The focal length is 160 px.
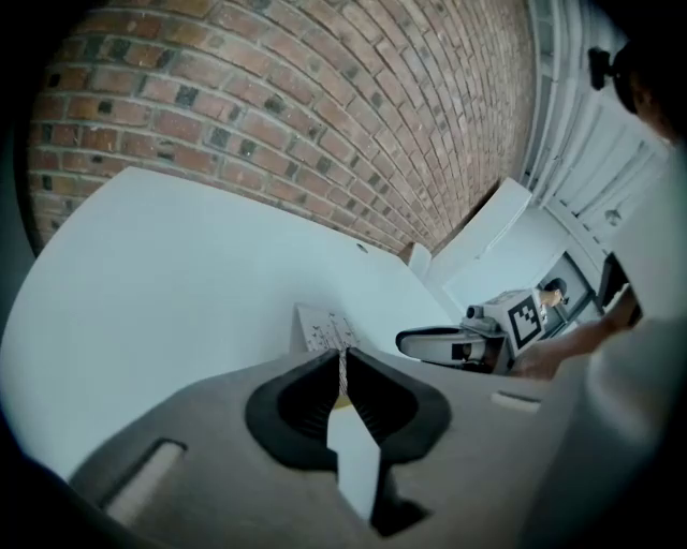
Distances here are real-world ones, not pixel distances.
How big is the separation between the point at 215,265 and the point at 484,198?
73.99 inches

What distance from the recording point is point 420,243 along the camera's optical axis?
1056mm

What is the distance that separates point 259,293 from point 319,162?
37.9 centimetres

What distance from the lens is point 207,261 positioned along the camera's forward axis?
0.179 m

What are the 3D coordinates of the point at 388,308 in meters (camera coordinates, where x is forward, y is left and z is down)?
(0.411, -0.117, 0.095)

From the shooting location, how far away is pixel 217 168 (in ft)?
0.897

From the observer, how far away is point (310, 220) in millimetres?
524

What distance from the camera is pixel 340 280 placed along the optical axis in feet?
1.193

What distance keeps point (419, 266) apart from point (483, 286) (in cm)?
107.4

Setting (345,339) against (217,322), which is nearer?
(217,322)

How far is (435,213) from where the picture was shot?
2.950 feet

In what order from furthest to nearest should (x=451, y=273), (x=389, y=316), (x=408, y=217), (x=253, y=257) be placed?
(x=451, y=273) → (x=408, y=217) → (x=389, y=316) → (x=253, y=257)

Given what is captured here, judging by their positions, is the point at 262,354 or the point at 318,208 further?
the point at 318,208

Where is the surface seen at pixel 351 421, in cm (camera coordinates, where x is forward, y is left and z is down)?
(14.7, -0.9, 17.3)

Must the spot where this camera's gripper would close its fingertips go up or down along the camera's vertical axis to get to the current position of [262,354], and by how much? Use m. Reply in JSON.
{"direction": "down", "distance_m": 0.034}

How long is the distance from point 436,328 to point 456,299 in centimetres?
150.0

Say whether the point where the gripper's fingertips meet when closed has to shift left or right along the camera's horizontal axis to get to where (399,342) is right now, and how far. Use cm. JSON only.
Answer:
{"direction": "right", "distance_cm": 6.3}

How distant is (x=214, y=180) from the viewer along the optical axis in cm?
28.7

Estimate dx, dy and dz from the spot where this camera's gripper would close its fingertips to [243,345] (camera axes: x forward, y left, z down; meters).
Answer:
(0.033, 0.111, 0.023)

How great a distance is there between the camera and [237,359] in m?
0.130

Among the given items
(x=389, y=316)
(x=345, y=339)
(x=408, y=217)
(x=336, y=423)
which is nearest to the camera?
(x=336, y=423)

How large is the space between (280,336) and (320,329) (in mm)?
52

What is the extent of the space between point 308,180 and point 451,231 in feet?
4.472

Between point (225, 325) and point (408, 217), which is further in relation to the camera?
point (408, 217)

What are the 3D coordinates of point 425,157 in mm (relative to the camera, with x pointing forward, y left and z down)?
(526, -328, -461)

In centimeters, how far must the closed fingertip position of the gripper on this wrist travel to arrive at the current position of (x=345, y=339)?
11.1

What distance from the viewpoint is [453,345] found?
0.154m
